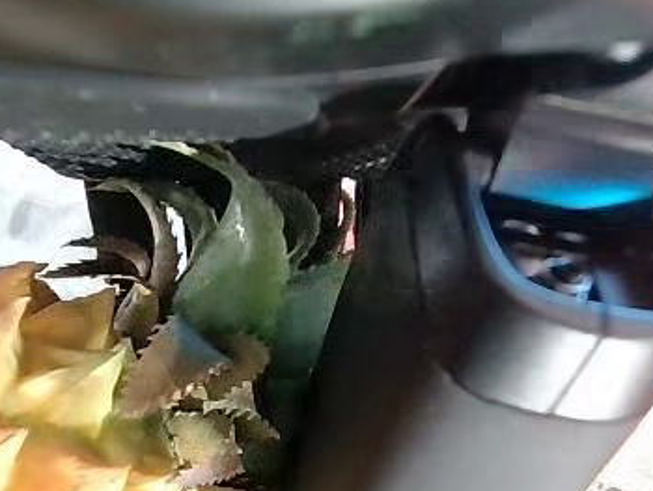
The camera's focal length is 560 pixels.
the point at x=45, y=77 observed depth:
2.2 inches
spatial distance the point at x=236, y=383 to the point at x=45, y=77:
1.7 inches
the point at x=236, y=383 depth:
3.0 inches
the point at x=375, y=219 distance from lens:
2.7 inches
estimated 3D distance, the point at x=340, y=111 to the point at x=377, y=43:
0.4 inches
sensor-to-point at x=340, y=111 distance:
2.6 inches
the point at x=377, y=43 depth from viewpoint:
2.2 inches
